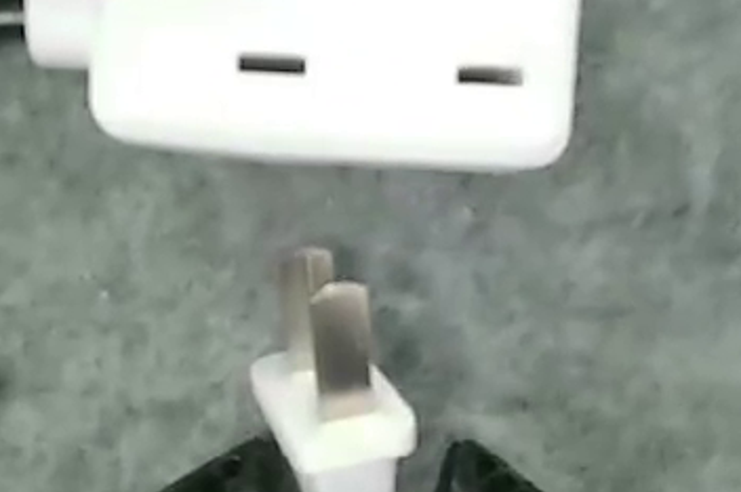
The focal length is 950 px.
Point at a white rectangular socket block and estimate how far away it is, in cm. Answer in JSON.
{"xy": [384, 17], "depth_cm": 9.5}
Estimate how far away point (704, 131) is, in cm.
12.2
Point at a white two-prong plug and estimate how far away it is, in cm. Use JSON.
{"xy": [337, 417], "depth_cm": 10.3}
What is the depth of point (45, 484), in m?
0.119
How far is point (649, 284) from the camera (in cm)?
12.5
